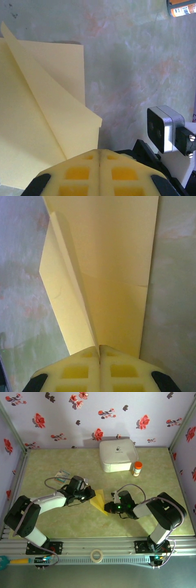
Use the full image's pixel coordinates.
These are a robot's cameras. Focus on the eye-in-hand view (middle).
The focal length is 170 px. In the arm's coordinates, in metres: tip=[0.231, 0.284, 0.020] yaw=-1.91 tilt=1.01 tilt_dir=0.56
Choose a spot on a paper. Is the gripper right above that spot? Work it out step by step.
Paper: at (108, 248)
Going straight down, the gripper lands at: (112, 351)
Error right in the image: about 0.009 m (measured in the arm's xy plane; from this camera angle, the point appears left of the landing spot)
Error up in the image: about 0.058 m
Image right, in the arm's axes = (cos(yaw), sin(yaw)) = (cos(-1.91), sin(-1.91)) = (-0.333, -0.943)
Image up, in the arm's axes = (-sin(yaw), cos(yaw)) = (0.943, -0.333)
Move = error right * image right + error up * image up = 0.009 * (-0.333, -0.943) + 0.058 * (0.943, -0.333) = (0.052, -0.028) m
New position = tip + move = (0.231, 0.284) + (0.052, -0.028) = (0.283, 0.256) m
Length of the move = sqrt(0.052^2 + (-0.028)^2) = 0.059 m
Lined up (within 0.02 m)? 0.059 >= 0.02, so no
